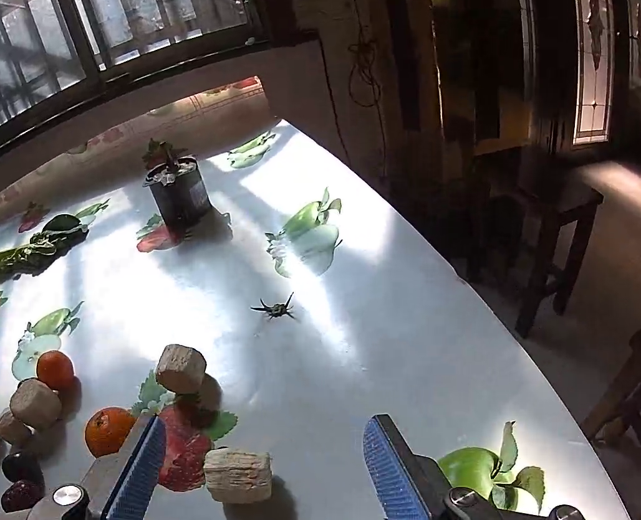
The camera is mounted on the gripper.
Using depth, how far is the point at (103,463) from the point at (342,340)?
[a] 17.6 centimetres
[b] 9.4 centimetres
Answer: a
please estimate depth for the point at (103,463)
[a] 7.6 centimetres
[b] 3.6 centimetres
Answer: a
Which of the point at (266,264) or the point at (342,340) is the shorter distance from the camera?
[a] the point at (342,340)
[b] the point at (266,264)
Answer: a
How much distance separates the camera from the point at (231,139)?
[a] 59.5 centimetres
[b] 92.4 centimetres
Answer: a
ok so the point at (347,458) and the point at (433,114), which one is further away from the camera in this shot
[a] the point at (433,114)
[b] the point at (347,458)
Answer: a
